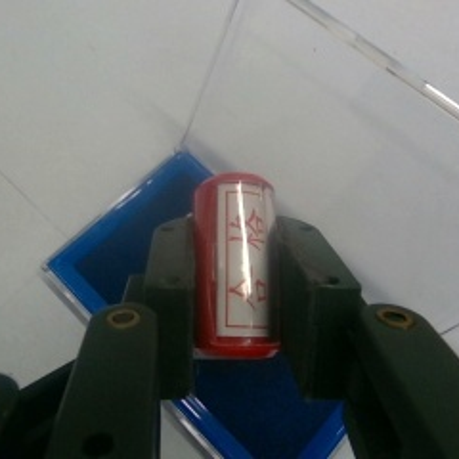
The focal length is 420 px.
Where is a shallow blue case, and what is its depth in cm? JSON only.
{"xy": [251, 415], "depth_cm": 16.0}
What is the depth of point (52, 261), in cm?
17.7
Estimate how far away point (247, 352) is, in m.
0.091
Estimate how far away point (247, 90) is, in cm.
23.4
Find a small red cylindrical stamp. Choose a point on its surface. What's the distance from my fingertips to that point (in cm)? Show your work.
Where the fingertips would meet: pixel (229, 253), depth ≈ 11.2 cm
Small red cylindrical stamp: pixel (234, 215), depth ≈ 9.9 cm
Forward = object depth - fingertip depth = 9.9 - 11.2 = -1.3 cm
Right of the fingertips ≈ 0.0 cm
Down from the fingertips ≈ -1.0 cm
Distance = √(forward² + right² + down²) = √((-1.3)² + 0.0² + (-1.0)²) = 1.6 cm
